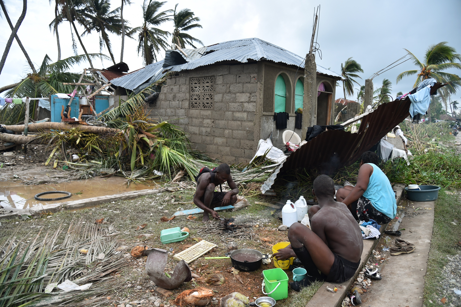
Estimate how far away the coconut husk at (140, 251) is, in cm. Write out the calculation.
Endpoints: (131, 249), (147, 248)
Actual size ≈ 19.1 cm
Size in the image = √((147 − 131)² + (249 − 248)²) = 16 px
Focal length ≈ 280 px
Depth = focal length × actual size / size in the image = 280 × 19.1 / 16 = 334.2 cm
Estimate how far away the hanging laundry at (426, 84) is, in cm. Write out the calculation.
Endpoints: (416, 89), (436, 82)
Actual size ≈ 33.9 cm
Size in the image = √((436 − 416)² + (89 − 82)²) = 21 px
Depth = focal length × actual size / size in the image = 280 × 33.9 / 21 = 452.0 cm
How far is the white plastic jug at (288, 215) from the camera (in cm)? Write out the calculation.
Endpoints: (288, 199), (289, 226)
Actual size ≈ 39.8 cm
Size in the image = √((289 − 288)² + (226 − 199)²) = 27 px
Depth = focal length × actual size / size in the image = 280 × 39.8 / 27 = 412.7 cm
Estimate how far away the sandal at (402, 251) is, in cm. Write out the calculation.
Endpoints: (389, 250), (414, 250)
Actual size ≈ 31.4 cm
Size in the image = 414 − 389 = 25 px
Depth = focal length × actual size / size in the image = 280 × 31.4 / 25 = 351.7 cm
